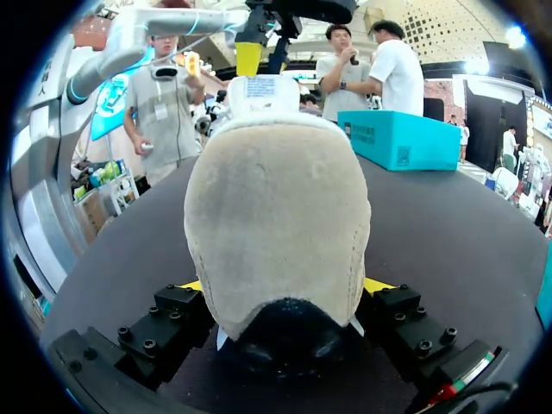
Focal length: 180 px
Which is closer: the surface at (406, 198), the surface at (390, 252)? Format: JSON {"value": "surface at (390, 252)"}
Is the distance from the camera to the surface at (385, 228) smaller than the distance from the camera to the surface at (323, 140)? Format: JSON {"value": false}
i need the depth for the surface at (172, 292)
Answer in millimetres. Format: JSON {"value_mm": 68}
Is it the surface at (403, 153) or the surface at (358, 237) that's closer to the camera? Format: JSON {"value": "surface at (358, 237)"}
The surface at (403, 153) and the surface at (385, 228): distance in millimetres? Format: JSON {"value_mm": 267}
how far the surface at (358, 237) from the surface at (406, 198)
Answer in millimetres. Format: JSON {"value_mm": 248}
